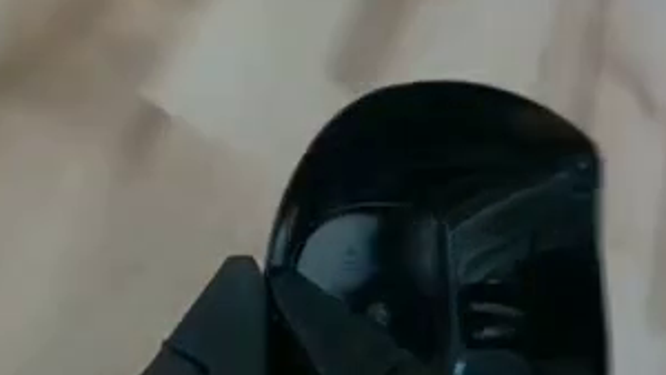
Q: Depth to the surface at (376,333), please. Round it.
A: Around 0.08 metres.
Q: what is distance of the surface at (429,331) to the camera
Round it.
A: Around 0.13 metres.
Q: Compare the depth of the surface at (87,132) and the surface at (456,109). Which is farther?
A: The surface at (87,132).
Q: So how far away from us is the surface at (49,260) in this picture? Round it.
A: Around 0.18 metres.
